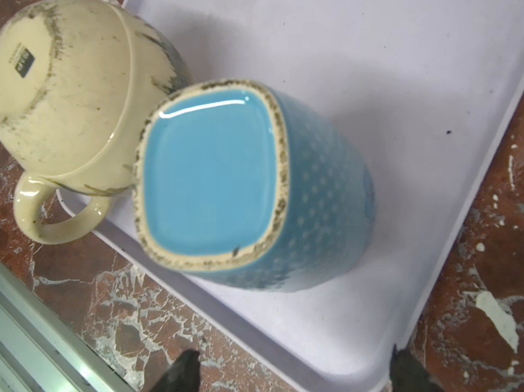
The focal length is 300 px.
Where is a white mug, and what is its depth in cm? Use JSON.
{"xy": [82, 68], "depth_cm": 13.4}
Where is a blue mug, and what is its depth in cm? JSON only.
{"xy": [256, 191], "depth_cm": 7.9}
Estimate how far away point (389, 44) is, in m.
0.18
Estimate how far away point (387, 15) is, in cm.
18.0
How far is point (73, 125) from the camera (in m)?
0.14
